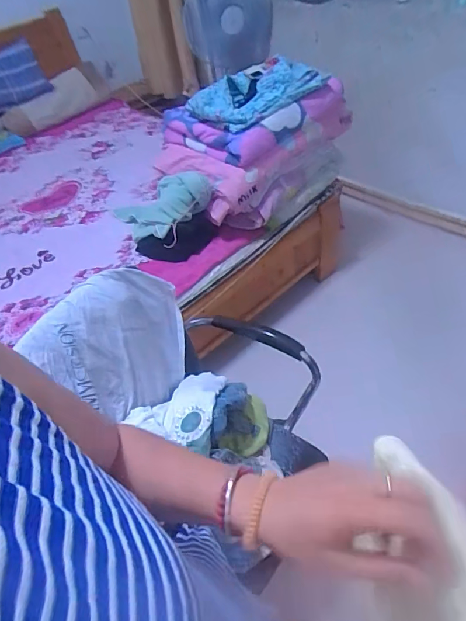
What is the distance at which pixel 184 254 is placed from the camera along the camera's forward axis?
5.306 ft

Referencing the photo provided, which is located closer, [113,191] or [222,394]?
[222,394]

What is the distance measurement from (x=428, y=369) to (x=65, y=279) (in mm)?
1925

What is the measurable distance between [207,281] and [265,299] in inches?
14.55

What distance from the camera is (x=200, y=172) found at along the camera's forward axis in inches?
65.55

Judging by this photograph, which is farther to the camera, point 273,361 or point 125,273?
point 273,361

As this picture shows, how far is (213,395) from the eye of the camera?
0.97m

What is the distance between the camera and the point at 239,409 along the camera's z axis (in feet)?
3.60

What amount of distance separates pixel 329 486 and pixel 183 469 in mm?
137

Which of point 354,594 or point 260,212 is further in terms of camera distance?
point 260,212

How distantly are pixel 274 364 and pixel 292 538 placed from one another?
176.0 cm

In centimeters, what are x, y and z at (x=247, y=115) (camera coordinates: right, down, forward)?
(5.2, -70.8, 155.1)

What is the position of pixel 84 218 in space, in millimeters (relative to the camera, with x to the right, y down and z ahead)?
(-714, -442, 2053)

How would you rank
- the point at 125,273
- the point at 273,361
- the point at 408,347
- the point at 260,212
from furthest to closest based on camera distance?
the point at 408,347 > the point at 273,361 > the point at 260,212 > the point at 125,273

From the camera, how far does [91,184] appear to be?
235.8cm

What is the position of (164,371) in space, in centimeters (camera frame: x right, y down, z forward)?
(-17.0, 15.3, 106.1)

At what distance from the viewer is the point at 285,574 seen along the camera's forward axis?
3.996ft

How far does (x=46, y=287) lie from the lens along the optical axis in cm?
174.9

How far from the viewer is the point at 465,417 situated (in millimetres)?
2215

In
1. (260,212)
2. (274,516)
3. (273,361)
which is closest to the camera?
(274,516)

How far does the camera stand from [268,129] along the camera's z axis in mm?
1576

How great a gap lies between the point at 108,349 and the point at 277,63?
1364 millimetres

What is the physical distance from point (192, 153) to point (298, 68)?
521 mm
